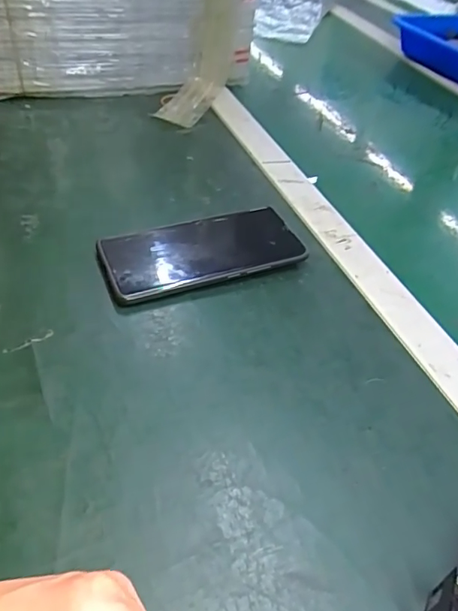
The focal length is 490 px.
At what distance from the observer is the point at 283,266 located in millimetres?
404

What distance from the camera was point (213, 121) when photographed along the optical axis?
0.582m

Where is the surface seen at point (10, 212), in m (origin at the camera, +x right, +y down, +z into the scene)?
(-0.190, -0.080, 0.423)

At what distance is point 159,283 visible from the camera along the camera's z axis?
0.371m

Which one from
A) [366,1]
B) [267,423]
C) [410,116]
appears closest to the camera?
[267,423]

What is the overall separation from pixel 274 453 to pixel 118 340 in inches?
5.14

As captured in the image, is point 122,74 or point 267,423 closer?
point 267,423

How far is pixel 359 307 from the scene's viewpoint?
385mm

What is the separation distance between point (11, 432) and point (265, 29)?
0.796 meters

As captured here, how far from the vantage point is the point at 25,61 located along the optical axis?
53.5 centimetres

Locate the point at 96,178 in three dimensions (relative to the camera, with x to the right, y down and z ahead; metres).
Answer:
(-0.128, -0.123, 0.472)

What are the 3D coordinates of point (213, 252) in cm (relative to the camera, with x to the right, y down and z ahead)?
(-1.3, -4.3, 39.6)

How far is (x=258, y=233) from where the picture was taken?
0.415 meters

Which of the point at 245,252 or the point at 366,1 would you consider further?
the point at 366,1

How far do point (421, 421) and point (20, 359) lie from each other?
0.264 m

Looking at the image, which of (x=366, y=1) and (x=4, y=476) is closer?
(x=4, y=476)

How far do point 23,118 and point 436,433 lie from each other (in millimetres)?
517

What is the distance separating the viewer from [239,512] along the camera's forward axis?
0.263m

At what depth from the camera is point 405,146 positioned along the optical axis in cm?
60.1

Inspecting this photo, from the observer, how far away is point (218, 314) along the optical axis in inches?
14.40

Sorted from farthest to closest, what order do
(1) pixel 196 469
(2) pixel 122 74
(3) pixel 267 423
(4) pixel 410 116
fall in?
1. (4) pixel 410 116
2. (2) pixel 122 74
3. (3) pixel 267 423
4. (1) pixel 196 469

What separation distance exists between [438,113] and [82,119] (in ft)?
1.545

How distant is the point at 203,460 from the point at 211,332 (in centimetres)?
10.0
